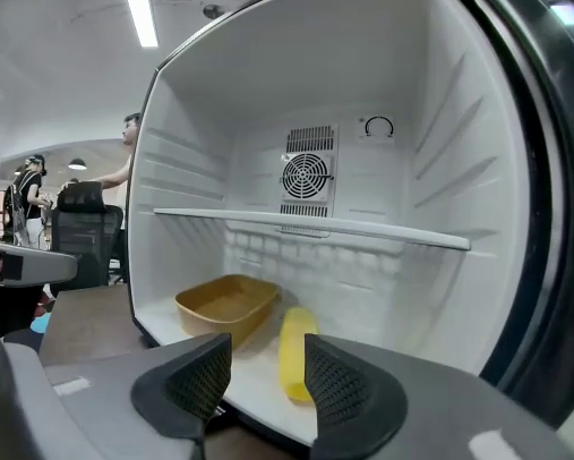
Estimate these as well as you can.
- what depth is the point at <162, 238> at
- 0.237 metres.
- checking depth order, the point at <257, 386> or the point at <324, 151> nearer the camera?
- The point at <257, 386>.
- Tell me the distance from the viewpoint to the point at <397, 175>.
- 0.244 metres.
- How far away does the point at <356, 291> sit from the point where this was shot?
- 0.264 metres.
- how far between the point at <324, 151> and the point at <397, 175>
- 0.128 metres.
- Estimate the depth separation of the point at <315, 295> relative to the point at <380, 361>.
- 0.229 metres.
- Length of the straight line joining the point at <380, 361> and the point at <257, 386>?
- 0.143 metres.
